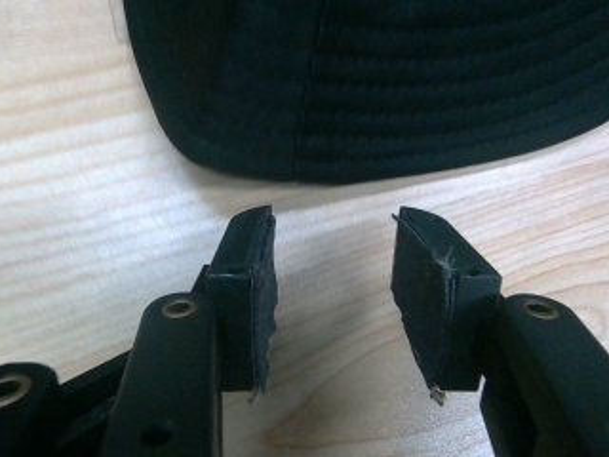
- camera depth of the point at (50, 258): 120 mm.
- depth reading for the point at (324, 86): 114 mm.
- the black bucket hat at pixel (408, 86) → the point at (170, 56) length: 74 mm.
